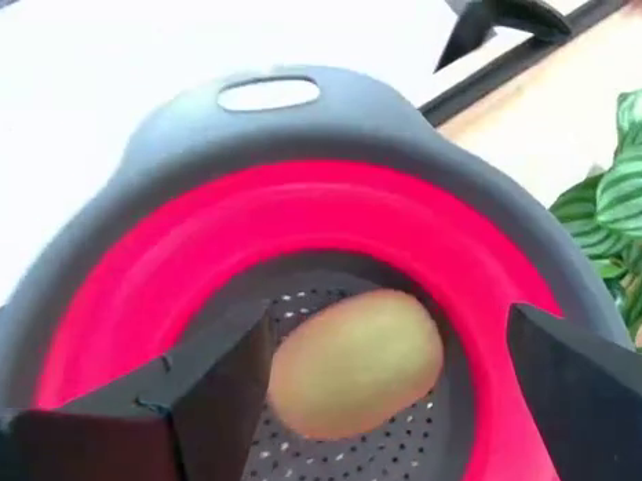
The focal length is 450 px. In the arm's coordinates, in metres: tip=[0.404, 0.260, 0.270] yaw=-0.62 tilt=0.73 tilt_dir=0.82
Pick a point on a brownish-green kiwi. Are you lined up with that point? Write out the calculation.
Brownish-green kiwi: at (353, 363)
Where the gripper would land if lowered vertically: (363, 361)
Error right in the picture ~ -0.004 m
Error up in the picture ~ 0.000 m
Picture right, in the arm's axes = (cos(yaw), sin(yaw)) = (cos(-0.62), sin(-0.62)) = (0.814, -0.581)
Picture up, in the arm's axes = (-sin(yaw), cos(yaw)) = (0.581, 0.814)
Move = error right * picture right + error up * picture up = -0.004 * (0.814, -0.581) + 0.000 * (0.581, 0.814) = (-0.003, 0.002) m
Target = tip + move = (0.404, 0.260) + (-0.003, 0.002) = (0.401, 0.262) m
Length of the move = sqrt((-0.003)**2 + 0.002**2) = 0.004 m
Lined up (within 0.02 m)? 0.004 < 0.02, so yes
